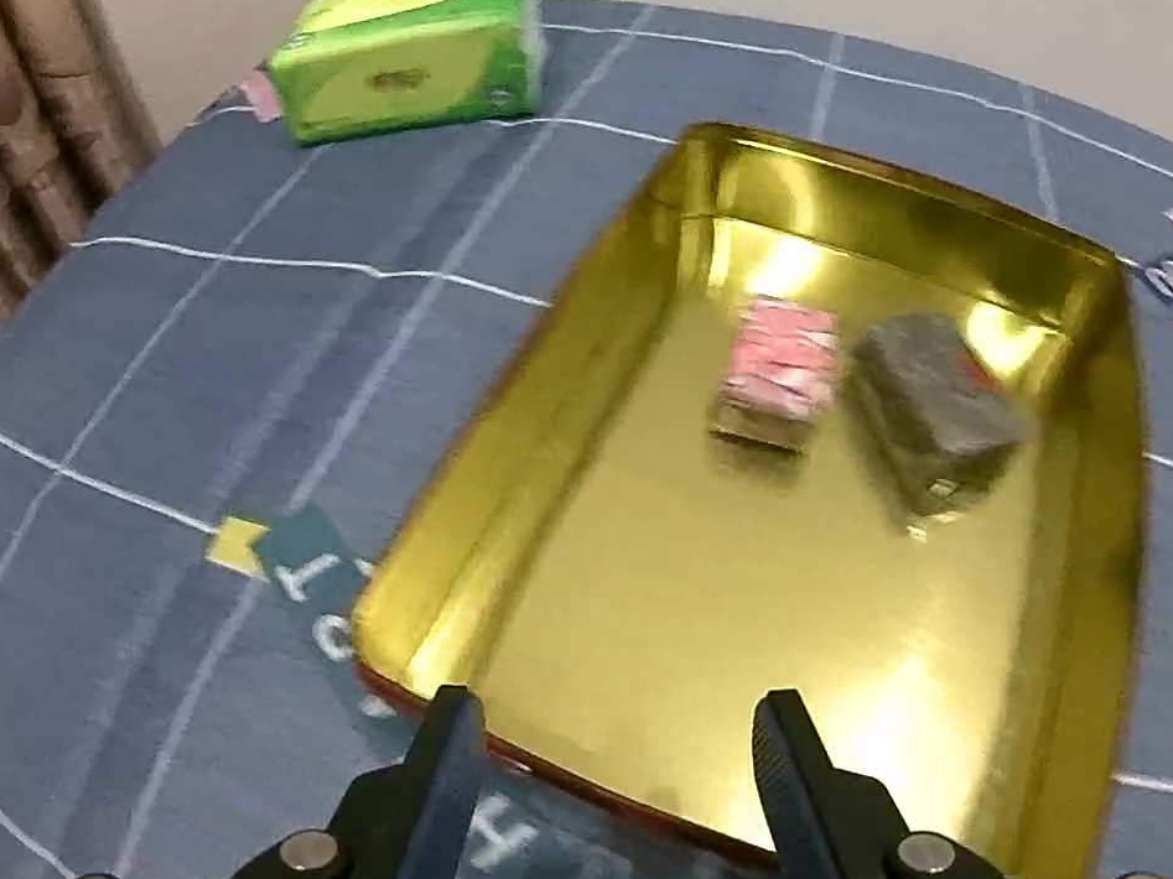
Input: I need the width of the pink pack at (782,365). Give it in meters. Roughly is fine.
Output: Roughly 0.03 meters.
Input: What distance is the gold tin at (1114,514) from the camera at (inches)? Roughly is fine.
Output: Maybe 7 inches.
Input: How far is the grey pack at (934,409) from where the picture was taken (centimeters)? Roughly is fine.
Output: I'd say 22 centimeters.
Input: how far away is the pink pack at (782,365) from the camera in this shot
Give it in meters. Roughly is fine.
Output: 0.23 meters or so.
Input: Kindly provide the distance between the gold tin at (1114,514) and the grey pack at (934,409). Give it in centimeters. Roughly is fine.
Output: Approximately 6 centimeters.
